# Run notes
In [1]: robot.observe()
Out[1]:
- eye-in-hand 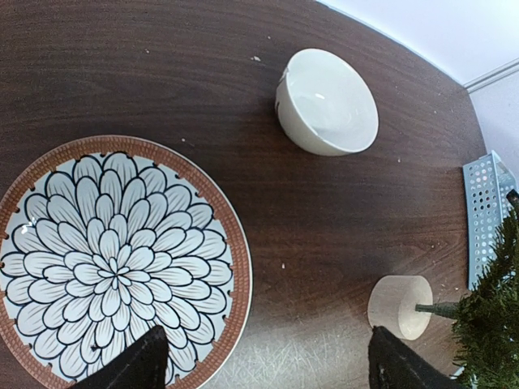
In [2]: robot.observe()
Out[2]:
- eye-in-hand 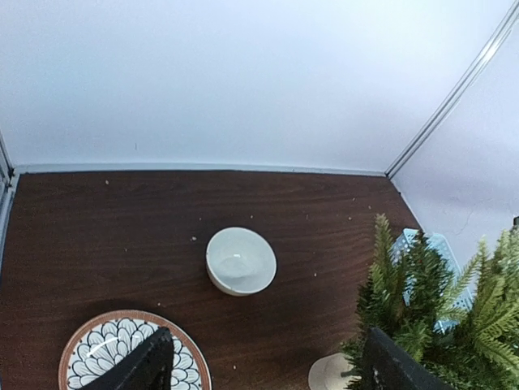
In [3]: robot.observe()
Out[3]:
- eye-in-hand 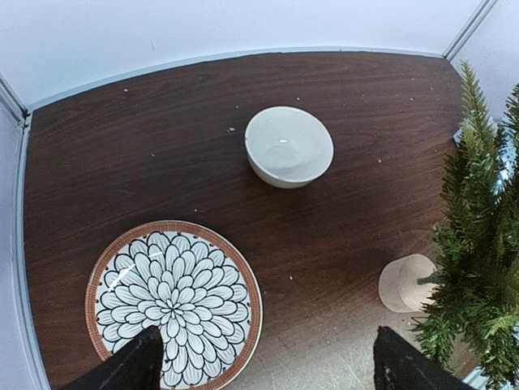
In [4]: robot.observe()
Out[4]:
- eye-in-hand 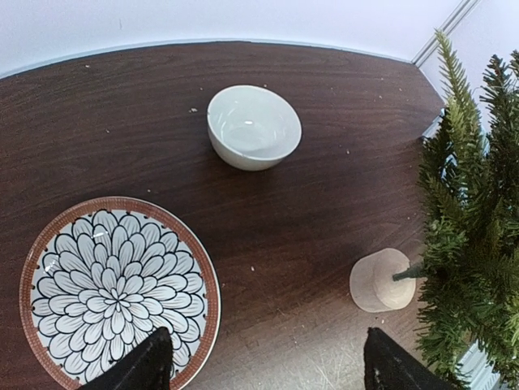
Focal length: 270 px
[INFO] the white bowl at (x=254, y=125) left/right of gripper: Left.
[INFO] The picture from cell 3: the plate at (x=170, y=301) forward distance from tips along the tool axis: 157 millimetres.
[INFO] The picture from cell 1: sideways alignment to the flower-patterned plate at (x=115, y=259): Left by 120 millimetres.
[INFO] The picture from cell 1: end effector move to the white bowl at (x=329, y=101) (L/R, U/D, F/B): Right by 68 millimetres / up by 73 millimetres / forward by 255 millimetres.
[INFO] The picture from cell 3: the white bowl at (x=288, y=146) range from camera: 393 millimetres.
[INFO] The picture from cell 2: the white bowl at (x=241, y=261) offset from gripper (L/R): Left by 50 millimetres.
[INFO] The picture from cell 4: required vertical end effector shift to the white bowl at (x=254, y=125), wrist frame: Up by 34 millimetres.
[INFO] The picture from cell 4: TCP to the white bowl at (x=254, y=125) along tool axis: 312 millimetres.
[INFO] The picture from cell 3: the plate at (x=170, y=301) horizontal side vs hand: Left.
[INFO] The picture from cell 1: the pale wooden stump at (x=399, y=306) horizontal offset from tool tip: Right by 143 millimetres.
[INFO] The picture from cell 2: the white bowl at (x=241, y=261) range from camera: 476 millimetres.
